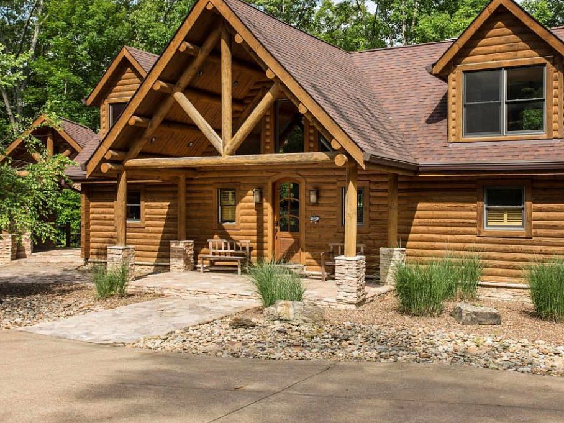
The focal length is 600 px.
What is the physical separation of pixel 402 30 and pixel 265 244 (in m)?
17.9

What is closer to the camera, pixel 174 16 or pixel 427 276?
pixel 427 276

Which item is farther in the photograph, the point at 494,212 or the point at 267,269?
the point at 494,212

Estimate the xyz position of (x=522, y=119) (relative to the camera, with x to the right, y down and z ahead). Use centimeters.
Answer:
(639, -244, 1551)

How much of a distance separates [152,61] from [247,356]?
548 inches

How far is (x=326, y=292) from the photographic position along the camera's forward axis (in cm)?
1256

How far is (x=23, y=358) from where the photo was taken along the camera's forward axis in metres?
8.09

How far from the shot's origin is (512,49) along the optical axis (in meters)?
13.0

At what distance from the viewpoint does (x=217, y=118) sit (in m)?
16.3

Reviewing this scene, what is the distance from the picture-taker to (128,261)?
14422mm

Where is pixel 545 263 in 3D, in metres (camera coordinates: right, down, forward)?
(5.54, 1.09, 12.31)

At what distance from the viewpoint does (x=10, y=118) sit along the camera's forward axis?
103 ft

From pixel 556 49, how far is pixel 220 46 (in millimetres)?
7426

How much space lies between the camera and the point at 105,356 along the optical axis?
829cm

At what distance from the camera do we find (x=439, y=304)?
10.4 meters

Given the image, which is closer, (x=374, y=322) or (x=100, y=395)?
(x=100, y=395)

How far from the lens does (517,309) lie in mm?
11148

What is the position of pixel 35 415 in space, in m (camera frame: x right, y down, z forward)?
(-2.26, 1.88, 5.67)

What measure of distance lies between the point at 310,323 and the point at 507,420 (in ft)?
15.1

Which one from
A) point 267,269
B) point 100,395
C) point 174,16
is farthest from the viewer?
point 174,16

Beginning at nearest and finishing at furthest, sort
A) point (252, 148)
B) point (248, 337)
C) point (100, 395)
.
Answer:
point (100, 395)
point (248, 337)
point (252, 148)

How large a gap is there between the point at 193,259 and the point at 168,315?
6022 mm

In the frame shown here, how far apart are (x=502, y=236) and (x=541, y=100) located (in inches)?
122
